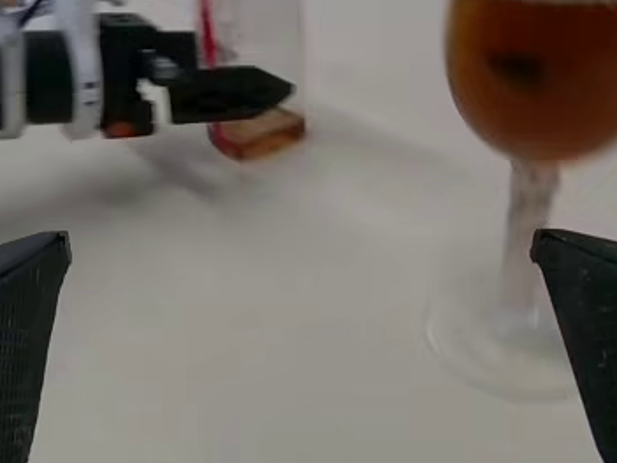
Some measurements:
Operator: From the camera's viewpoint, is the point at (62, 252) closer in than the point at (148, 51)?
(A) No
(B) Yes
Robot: B
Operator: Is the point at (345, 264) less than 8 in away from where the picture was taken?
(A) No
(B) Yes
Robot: A
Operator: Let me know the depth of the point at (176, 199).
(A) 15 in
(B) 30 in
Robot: A
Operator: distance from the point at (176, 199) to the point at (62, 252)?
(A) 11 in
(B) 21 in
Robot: A
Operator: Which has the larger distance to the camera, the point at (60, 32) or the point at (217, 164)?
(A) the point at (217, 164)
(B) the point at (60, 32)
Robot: A
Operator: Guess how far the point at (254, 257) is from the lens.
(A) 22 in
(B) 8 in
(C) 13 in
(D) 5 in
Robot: C
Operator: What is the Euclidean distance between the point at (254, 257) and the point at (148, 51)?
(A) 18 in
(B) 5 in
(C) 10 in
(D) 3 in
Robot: B
